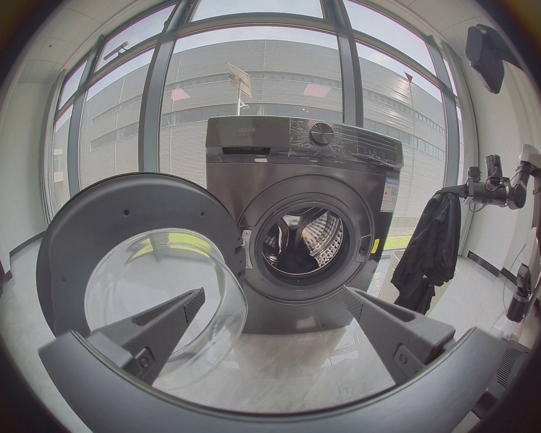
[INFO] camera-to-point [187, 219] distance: 23.4 cm.
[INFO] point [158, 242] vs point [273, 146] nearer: Point [158, 242].
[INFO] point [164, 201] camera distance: 19.3 cm.
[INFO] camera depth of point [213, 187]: 37.3 cm.
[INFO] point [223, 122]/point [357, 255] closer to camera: Point [223, 122].
